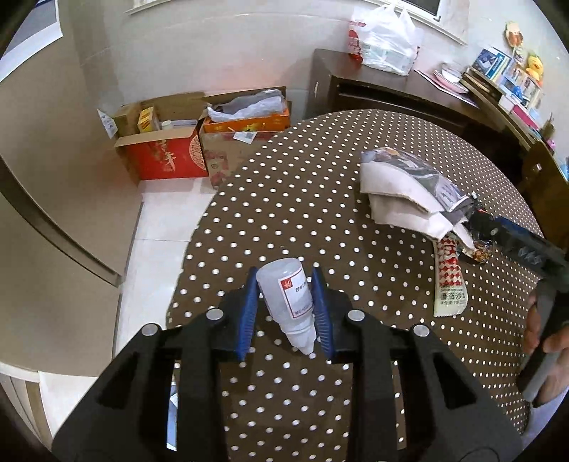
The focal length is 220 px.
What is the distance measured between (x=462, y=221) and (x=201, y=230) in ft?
0.685

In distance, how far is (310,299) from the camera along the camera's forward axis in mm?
108

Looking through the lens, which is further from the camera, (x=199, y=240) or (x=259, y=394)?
(x=199, y=240)

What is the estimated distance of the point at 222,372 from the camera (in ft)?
0.342

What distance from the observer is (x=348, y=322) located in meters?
0.071

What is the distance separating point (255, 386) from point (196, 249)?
0.101m

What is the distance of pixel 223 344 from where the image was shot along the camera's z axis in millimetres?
64

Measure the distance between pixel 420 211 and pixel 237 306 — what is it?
0.109 meters

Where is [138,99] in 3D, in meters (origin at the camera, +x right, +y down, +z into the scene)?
(-0.769, -0.628, 0.828)

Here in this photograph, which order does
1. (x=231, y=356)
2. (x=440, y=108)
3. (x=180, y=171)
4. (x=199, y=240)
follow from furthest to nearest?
(x=180, y=171), (x=440, y=108), (x=199, y=240), (x=231, y=356)

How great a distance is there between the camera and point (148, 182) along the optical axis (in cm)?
105.4

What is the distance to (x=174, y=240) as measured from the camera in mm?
889

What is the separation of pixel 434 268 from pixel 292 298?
0.430ft

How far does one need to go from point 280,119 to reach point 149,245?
2.595 feet

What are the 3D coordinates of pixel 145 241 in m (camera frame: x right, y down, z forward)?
(-0.653, 0.103, 0.870)

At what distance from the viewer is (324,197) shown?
181mm

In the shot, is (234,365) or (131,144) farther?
(131,144)

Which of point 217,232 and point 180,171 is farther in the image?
point 180,171

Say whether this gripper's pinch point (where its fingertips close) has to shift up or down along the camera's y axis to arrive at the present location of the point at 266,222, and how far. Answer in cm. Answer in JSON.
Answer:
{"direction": "up", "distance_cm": 3.3}

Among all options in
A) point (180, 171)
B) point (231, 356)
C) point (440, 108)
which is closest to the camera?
point (231, 356)

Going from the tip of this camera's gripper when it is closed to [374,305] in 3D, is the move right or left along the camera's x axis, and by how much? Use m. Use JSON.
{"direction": "right", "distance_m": 0.061}

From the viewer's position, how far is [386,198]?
0.135 m

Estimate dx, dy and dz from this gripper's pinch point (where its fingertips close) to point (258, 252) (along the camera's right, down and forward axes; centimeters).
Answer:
(-1.8, -1.2, 2.0)

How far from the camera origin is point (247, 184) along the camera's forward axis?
0.601 feet

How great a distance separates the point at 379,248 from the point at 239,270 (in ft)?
0.344

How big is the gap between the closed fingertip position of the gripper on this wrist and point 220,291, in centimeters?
4.4

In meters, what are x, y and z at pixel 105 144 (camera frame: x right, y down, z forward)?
(-0.714, -0.299, 0.615)
